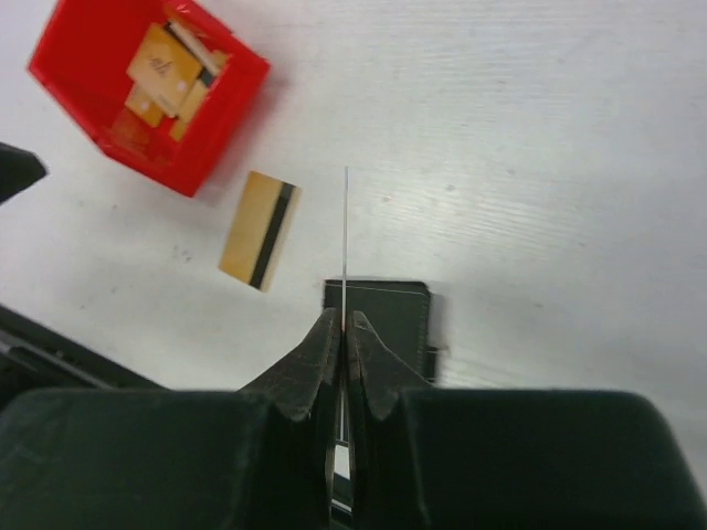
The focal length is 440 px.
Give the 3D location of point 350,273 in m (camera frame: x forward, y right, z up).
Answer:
(0.303, 0.000, -0.007)

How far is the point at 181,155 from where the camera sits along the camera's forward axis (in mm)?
323

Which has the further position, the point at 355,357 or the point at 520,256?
the point at 520,256

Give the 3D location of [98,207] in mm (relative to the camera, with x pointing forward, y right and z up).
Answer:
(431, -252, 56)

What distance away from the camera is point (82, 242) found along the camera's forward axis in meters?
0.439

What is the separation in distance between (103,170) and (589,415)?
1.606 ft

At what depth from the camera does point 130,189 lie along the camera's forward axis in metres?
0.410

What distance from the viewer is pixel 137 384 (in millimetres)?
393

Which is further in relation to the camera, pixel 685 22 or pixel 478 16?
pixel 478 16

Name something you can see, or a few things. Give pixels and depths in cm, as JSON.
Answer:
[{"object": "red plastic bin", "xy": [83, 83], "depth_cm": 38.3}]

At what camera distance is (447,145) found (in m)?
0.278

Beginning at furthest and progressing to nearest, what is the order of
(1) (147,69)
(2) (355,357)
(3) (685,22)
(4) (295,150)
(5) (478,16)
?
(1) (147,69) > (4) (295,150) > (5) (478,16) > (3) (685,22) > (2) (355,357)

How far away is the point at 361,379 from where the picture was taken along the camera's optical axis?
8.5 centimetres

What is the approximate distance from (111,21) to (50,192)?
20.3 centimetres

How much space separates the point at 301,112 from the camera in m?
0.330

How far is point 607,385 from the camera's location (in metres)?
0.232

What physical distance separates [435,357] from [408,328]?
29 mm

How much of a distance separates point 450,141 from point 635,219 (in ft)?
0.375
